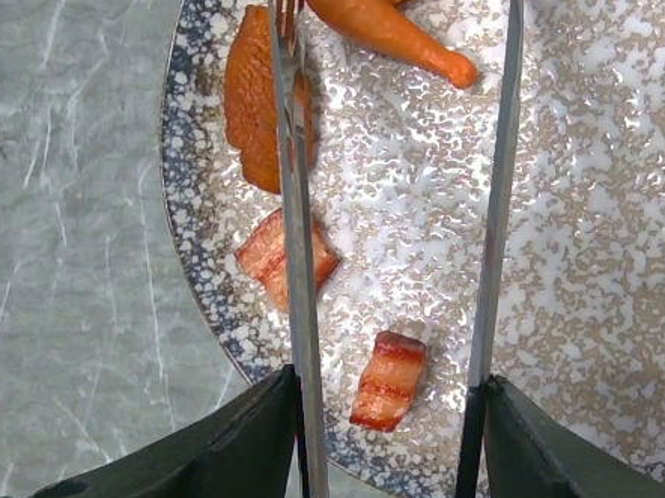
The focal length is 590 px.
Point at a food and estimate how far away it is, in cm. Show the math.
Location: (396, 364)
Edge pixels: (371, 428), (406, 337)
Size in the image = sqrt((406 - 371)**2 + (428 - 337)**2) = 97 px
Actual size ~ 3.6 cm
Depth = focal length * actual size / size in the image = 590 * 3.6 / 97 = 21.9 cm
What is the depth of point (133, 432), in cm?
28.7
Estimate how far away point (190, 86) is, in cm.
22.7
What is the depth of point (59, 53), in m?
0.262
